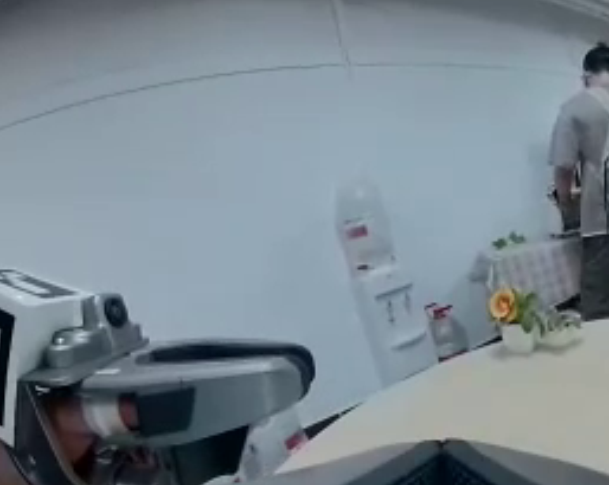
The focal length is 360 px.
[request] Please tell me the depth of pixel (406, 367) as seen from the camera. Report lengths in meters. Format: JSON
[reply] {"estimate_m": 1.9}
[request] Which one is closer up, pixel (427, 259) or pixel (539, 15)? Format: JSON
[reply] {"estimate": "pixel (427, 259)"}
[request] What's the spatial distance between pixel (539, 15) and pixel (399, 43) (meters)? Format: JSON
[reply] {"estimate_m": 1.7}
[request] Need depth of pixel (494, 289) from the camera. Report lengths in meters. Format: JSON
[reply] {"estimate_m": 1.6}
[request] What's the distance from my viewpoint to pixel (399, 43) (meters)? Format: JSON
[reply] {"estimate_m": 2.3}
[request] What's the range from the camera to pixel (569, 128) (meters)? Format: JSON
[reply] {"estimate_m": 1.2}
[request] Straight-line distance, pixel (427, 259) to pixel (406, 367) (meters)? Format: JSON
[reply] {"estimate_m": 0.7}
